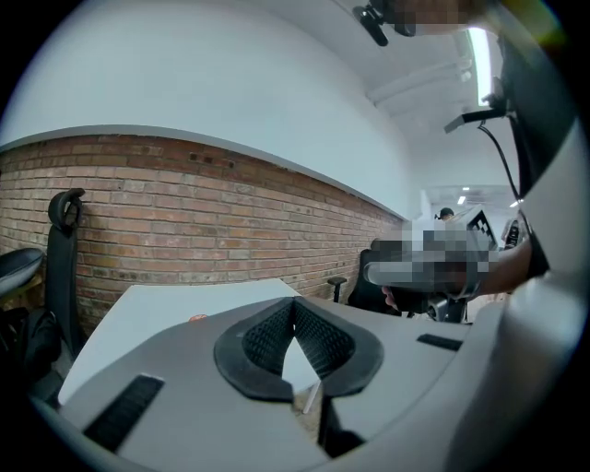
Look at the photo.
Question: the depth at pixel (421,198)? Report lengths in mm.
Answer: Roughly 2251 mm.

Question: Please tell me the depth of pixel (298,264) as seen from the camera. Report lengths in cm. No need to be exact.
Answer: About 92 cm from the camera.

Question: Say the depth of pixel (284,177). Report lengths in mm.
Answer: Close to 803 mm.

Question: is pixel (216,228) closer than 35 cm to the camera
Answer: No.

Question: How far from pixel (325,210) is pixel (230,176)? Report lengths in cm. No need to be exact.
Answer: roughly 70 cm

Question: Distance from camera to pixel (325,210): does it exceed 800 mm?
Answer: Yes.

